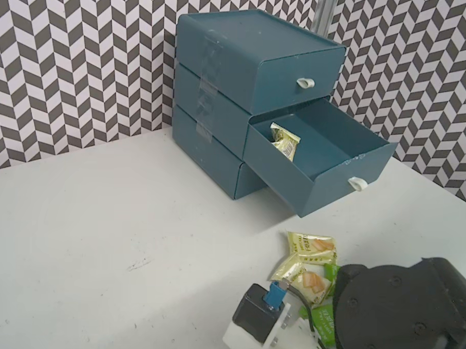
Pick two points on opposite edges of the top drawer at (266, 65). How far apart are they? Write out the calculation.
True span ~ 27.3 cm
Edge pixels: (177, 28), (331, 93)
Apparent span = sqrt((331 - 177)**2 + (93 - 28)**2) = 167 px
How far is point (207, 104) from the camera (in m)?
0.57
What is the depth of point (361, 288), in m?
0.21
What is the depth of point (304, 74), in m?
0.52
